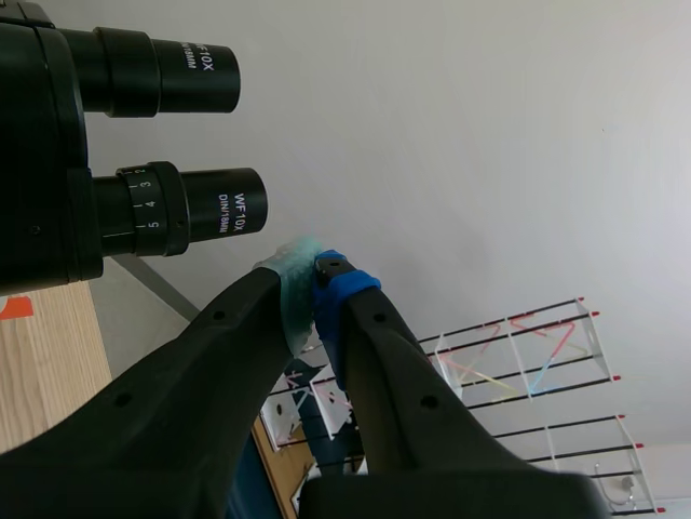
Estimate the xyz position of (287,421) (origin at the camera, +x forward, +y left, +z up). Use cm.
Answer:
(119.1, 18.3, -46.3)

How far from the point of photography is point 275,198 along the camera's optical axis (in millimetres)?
1144

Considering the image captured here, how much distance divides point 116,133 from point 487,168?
0.932m

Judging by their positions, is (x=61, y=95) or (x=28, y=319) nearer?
(x=61, y=95)

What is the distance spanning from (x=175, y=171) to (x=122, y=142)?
1093 mm

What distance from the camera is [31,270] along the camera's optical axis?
0.417 feet

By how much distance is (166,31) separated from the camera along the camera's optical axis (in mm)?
895

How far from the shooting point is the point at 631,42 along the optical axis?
2.694ft

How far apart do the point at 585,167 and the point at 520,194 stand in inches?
6.10

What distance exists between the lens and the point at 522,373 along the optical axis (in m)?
1.373

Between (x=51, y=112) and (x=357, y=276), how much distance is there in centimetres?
9.9

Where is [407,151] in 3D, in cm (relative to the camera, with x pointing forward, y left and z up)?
(101.5, -13.2, 25.3)

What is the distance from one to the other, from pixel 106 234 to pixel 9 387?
14.51 inches

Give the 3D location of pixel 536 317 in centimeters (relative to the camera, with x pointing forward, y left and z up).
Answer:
(124.2, -54.2, -17.7)

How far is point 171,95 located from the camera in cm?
16.3

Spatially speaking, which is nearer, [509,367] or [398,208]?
[398,208]

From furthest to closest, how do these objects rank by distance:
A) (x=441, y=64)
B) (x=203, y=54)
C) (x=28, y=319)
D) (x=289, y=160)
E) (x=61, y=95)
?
(x=289, y=160) > (x=441, y=64) > (x=28, y=319) > (x=203, y=54) > (x=61, y=95)

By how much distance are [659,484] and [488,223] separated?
1506mm

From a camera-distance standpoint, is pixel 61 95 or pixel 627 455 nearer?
pixel 61 95

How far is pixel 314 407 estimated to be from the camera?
4.115 feet

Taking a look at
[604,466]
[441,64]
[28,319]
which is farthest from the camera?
[604,466]

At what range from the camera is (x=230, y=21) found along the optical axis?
34.20 inches

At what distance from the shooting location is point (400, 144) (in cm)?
100.5
